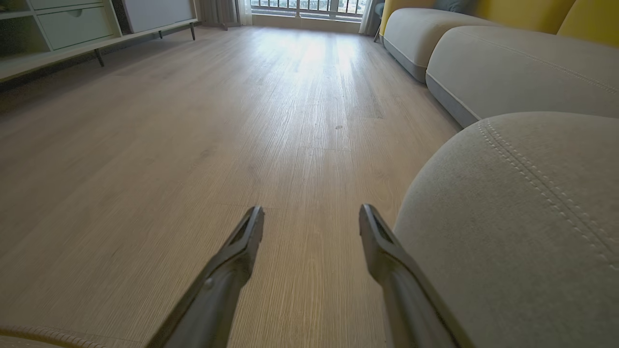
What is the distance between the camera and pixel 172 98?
110.7 cm

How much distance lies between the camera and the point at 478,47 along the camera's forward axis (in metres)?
0.846

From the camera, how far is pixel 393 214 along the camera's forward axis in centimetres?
59.0

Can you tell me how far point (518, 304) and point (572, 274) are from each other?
35 millimetres

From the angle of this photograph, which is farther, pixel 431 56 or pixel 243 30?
pixel 243 30

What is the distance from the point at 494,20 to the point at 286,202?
5.909 ft

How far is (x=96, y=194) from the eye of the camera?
1.975ft

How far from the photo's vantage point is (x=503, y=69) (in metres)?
0.712

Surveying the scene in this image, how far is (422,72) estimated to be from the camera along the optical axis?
1.365 meters

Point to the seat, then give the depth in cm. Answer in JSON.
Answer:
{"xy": [522, 217], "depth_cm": 15.8}

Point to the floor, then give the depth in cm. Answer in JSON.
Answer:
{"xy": [194, 145], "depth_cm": 80.2}

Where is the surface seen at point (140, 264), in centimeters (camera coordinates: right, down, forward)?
(-33.0, 17.8, 46.0)

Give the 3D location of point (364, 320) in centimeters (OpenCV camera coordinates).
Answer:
(9.4, 24.8, 39.9)

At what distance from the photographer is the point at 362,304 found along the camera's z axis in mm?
419

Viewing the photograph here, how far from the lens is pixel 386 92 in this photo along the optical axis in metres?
1.313

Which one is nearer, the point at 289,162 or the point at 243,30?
the point at 289,162

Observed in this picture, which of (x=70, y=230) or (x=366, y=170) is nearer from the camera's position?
(x=70, y=230)

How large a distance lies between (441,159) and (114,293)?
22.22 inches

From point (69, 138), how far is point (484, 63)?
145.1 cm
